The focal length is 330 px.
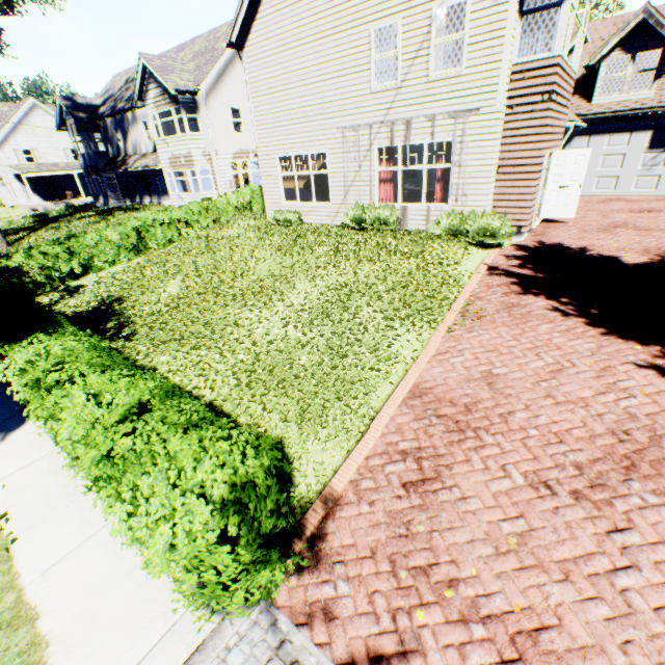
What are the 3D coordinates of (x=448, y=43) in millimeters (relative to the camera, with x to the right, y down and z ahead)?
(3362, -8397, 9648)

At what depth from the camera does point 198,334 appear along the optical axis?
8.39 m

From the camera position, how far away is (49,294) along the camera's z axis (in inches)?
492

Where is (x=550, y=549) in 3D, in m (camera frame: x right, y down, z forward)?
(2.33, 2.32, 3.56)

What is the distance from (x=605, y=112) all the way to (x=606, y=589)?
764 inches

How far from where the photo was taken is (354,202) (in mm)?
13242

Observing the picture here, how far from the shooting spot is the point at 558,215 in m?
12.2

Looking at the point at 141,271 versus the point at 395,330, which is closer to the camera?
the point at 395,330

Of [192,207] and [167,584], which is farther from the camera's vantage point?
[192,207]

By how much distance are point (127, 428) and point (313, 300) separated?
20.2ft

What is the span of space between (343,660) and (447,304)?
6.63 m

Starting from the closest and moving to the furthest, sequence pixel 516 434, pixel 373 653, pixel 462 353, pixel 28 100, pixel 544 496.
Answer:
pixel 373 653
pixel 544 496
pixel 516 434
pixel 462 353
pixel 28 100

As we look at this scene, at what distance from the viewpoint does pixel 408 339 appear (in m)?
7.09

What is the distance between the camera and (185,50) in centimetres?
2505

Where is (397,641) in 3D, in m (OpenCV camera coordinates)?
(0.61, 2.91, 3.13)

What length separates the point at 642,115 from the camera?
47.2 feet

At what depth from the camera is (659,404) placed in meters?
4.86

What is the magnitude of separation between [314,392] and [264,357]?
1.59 meters

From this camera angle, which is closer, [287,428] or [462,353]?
[287,428]

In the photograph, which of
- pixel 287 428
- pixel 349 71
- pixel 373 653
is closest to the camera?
pixel 373 653

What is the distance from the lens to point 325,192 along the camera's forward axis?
1759 centimetres

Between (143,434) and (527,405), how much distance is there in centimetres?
527

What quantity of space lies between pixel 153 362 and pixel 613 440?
28.2 ft
